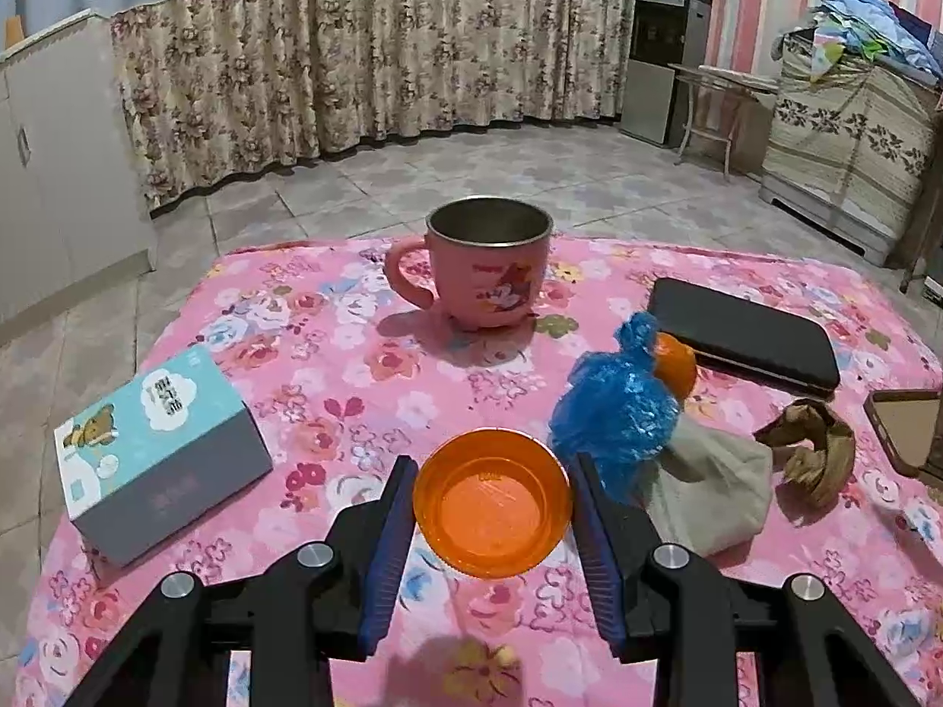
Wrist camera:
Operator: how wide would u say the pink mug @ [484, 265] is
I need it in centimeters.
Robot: 9.2 cm.
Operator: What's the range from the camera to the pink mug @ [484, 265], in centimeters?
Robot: 26.8 cm.
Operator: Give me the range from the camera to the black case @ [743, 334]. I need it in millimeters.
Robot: 298 mm.
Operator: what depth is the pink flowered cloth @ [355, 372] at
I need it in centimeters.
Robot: 27.9 cm.
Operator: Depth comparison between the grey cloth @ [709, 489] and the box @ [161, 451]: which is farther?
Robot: The grey cloth.
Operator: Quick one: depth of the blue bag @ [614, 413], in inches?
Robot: 7.5 in.
